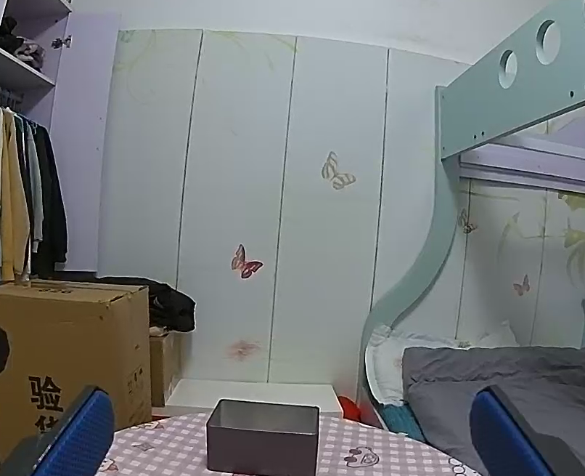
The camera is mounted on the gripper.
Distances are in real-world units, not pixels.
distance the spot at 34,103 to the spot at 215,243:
0.99 m
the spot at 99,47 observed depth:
1.65 m
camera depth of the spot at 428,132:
1.80 m
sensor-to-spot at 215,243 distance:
1.76 m
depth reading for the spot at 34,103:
1.61 m
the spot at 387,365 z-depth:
1.62 m
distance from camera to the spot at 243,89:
1.76 m
